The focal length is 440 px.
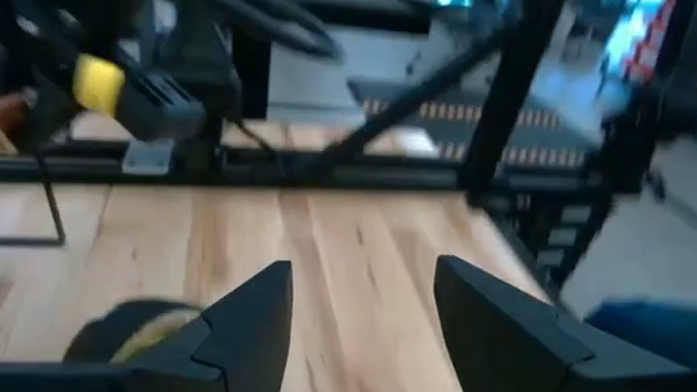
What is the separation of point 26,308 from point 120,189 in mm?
175

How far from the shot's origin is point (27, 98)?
9.22 inches

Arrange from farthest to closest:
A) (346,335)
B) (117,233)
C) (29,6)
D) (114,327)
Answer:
(117,233), (346,335), (114,327), (29,6)

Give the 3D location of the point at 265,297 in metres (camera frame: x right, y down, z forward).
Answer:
(-0.016, 0.019, 0.081)

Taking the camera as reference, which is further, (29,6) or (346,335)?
(346,335)

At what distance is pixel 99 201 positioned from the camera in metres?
0.457

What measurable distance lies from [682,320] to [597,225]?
0.201 meters

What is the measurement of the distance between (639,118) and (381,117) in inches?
14.18

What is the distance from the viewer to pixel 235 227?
18.34 inches

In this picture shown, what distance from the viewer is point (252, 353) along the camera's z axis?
7.3cm

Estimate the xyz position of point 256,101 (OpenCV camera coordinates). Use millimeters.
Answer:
(-166, -171, 788)

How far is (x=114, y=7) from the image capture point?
226 mm

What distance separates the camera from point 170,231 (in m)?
0.441

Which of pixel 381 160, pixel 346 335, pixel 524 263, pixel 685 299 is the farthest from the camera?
pixel 685 299

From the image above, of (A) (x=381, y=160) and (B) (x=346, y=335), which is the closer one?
(B) (x=346, y=335)

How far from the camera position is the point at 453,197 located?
1.981 feet

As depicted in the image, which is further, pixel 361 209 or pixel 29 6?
pixel 361 209

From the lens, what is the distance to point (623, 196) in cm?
67.9

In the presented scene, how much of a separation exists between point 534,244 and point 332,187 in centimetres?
34.4

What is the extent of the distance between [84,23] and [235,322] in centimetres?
21.6

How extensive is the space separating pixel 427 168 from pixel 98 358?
0.489m

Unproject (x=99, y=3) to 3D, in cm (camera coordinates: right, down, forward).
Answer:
(-12.8, -9.9, 21.8)

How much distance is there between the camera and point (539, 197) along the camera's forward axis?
64.2cm
